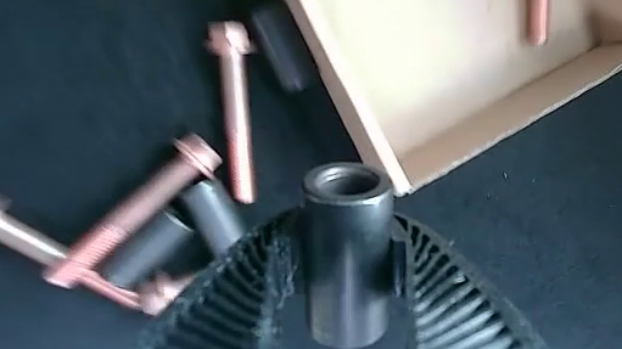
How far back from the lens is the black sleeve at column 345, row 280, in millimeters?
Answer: Around 116 millimeters
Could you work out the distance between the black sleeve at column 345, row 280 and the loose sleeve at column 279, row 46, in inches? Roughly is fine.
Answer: Around 5 inches
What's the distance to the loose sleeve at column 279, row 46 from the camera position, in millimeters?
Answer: Around 230 millimeters
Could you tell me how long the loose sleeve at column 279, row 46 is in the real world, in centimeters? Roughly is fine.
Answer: Around 4 centimeters
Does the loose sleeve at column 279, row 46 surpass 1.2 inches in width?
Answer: No
